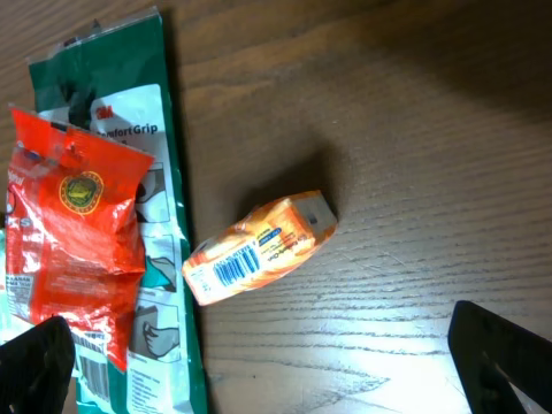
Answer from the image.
Operator: A sideways reach starts at the long dark green pouch and ends at the packet @ (244, 259). Which image direction is that, right or left? Answer in JSON.
Robot: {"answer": "right"}
Operator: If the picture were rotated 270 degrees clockwise, would the long dark green pouch appear above or below the packet @ (244, 259)? Answer in JSON.
Robot: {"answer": "below"}
